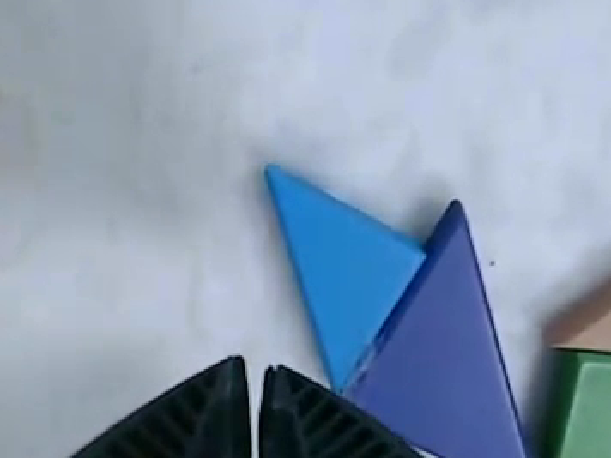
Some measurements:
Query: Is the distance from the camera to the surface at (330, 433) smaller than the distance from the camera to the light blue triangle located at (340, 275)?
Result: Yes
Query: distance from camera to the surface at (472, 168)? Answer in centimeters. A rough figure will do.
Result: 15 centimeters
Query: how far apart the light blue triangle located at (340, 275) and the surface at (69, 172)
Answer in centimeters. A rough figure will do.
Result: 6 centimeters
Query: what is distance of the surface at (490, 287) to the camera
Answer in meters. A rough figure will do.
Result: 0.15 meters
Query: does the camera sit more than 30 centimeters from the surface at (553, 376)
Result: No
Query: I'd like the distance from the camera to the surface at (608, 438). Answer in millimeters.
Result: 152 millimeters
